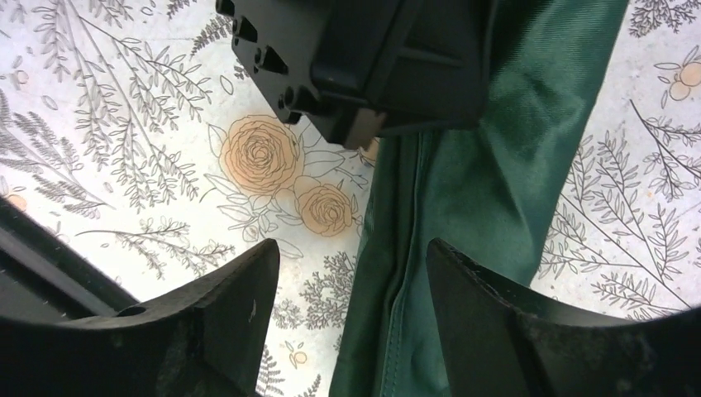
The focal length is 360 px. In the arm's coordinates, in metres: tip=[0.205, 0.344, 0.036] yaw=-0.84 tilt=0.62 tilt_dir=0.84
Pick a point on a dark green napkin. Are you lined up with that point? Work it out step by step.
Dark green napkin: at (468, 184)
Where the gripper would land if lowered straight down: (357, 223)
Offset right in the image ≈ 0.050 m
Offset up in the image ≈ 0.023 m
Image right, in the arm's axes = (cos(yaw), sin(yaw)) = (cos(-0.84), sin(-0.84)) = (0.667, -0.745)
Image up, in the arm's axes = (-sin(yaw), cos(yaw)) = (0.745, 0.667)
Move = offset right × image right + offset up × image up = 0.050 × (0.667, -0.745) + 0.023 × (0.745, 0.667) = (0.050, -0.022) m
Target = tip + move = (0.205, 0.344) + (0.050, -0.022) = (0.255, 0.322) m
Distance to move = √(0.050² + (-0.022)²) = 0.055 m
Lined up (within 0.02 m)? 0.055 ≥ 0.02, so no
